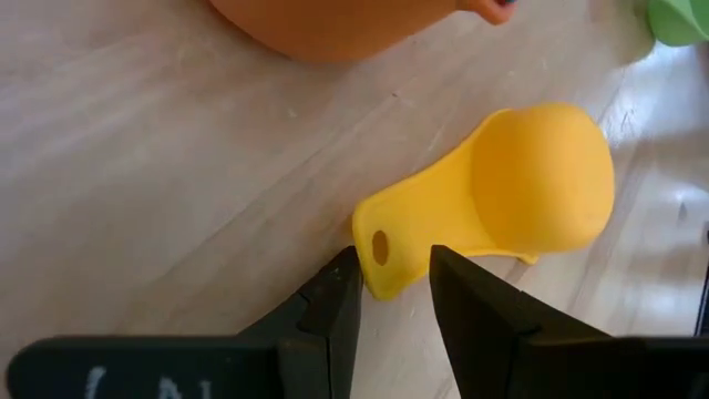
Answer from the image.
If the frame were rotated by two half-turns, where would the green cup at (x=688, y=18) sit relative to the yellow measuring cup at (x=511, y=198), right or left? -> right
With equal real widths, which would appear narrower in the image: the yellow measuring cup at (x=511, y=198) or the green cup at (x=688, y=18)? -> the green cup
If this picture were rotated 90 degrees clockwise, which of the yellow measuring cup at (x=511, y=198) or the green cup at (x=688, y=18) would be further left? -> the yellow measuring cup
Which direction, left or right as seen by the camera, moves the green cup at (x=688, y=18) horizontally farther from the yellow measuring cup at (x=511, y=198)? -> right
If the rule is 'grab the green cup at (x=688, y=18) unless it is closer to the camera than the yellow measuring cup at (x=511, y=198)', should the green cup at (x=688, y=18) be grabbed? -> yes
